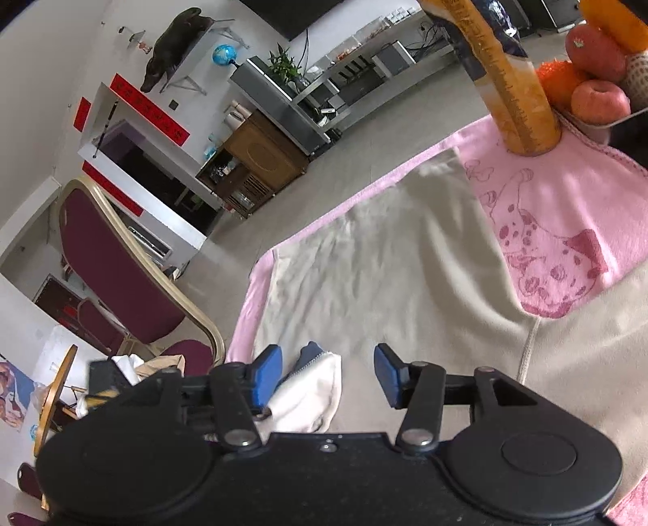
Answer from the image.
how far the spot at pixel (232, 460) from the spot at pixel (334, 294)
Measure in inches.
I'd say 14.4 in.
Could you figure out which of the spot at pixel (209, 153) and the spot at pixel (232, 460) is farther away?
Farther: the spot at pixel (209, 153)
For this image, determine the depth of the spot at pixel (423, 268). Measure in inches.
The depth is 12.9 in.
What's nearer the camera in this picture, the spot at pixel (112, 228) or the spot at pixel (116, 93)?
the spot at pixel (112, 228)
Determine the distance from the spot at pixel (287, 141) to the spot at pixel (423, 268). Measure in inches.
I get 85.9 in.
